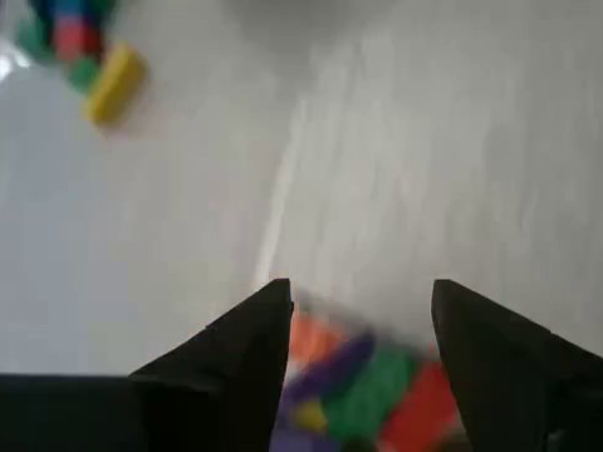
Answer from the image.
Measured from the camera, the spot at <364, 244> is 0.33 m away.
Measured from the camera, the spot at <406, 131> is 0.34 m away.
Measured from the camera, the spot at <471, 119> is 0.33 m away.
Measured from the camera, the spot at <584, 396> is 0.05 m away.
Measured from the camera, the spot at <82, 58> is 0.38 m away.
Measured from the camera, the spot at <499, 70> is 0.33 m away.
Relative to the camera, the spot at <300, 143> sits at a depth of 0.36 m.
